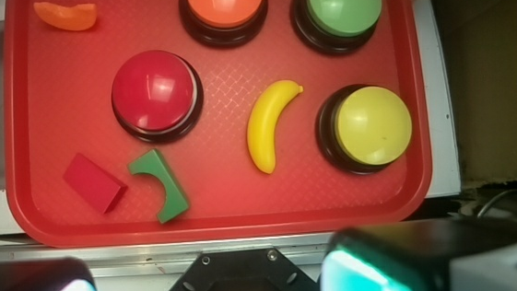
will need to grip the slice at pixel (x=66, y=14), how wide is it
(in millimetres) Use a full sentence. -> Measured across, the slice at pixel (x=66, y=14) comes to 22 mm.
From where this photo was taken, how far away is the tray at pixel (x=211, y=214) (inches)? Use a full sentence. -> The tray at pixel (x=211, y=214) appears at a camera distance of 11.6 in.
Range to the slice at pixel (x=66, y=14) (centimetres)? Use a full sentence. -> From the lens, the slice at pixel (x=66, y=14) is about 28.5 cm away.
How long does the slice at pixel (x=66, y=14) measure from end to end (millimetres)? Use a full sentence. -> The overall length of the slice at pixel (x=66, y=14) works out to 58 mm.
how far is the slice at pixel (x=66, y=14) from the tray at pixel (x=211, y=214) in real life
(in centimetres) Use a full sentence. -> The distance from the tray at pixel (x=211, y=214) to the slice at pixel (x=66, y=14) is 24.0 cm.
